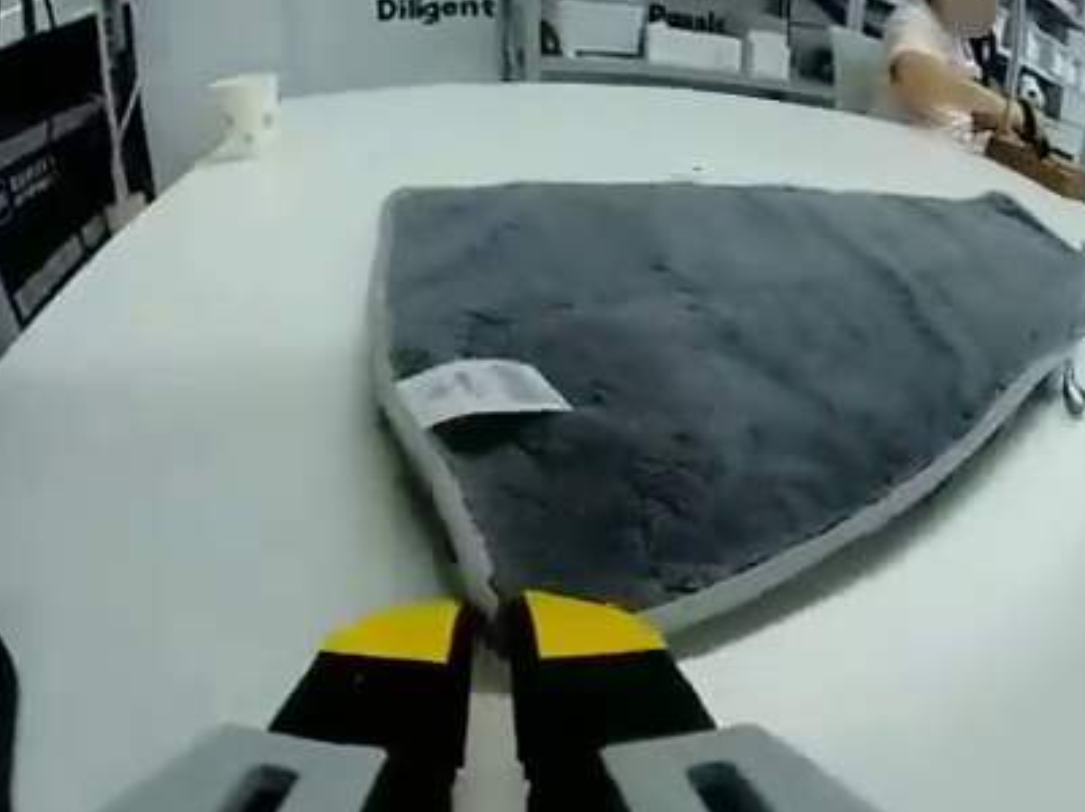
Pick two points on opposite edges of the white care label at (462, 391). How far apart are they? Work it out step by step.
True size ≈ 4.8 cm
Opposite edges: (403, 400), (545, 381)
Apparent size = √((545 - 403)² + (400 - 381)²) = 143 px
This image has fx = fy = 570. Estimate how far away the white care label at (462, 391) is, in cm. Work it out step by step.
Depth = focal length · true size / apparent size = 570 · 4.8 / 143 = 19.1 cm
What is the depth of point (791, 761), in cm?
5.3
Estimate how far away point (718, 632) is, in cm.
12.2
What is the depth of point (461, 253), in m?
0.295
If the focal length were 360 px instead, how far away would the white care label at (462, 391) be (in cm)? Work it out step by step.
Depth = focal length · true size / apparent size = 360 · 4.8 / 143 = 12.1 cm
